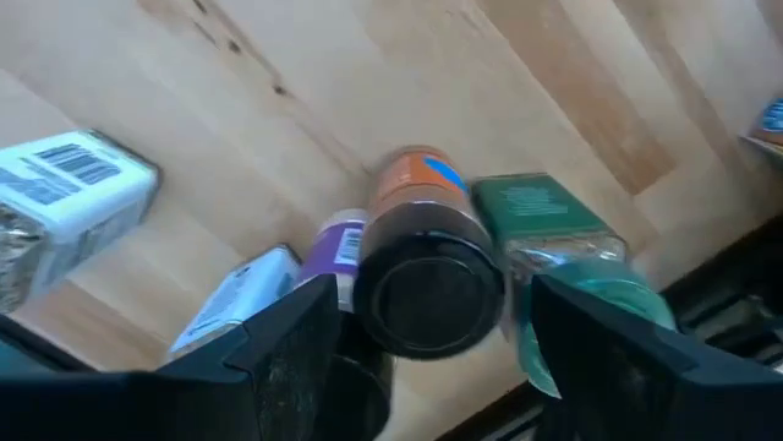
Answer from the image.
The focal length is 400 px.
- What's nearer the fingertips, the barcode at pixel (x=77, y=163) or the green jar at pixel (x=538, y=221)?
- the green jar
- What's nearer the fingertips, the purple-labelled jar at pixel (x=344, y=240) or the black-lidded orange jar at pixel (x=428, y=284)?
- the black-lidded orange jar
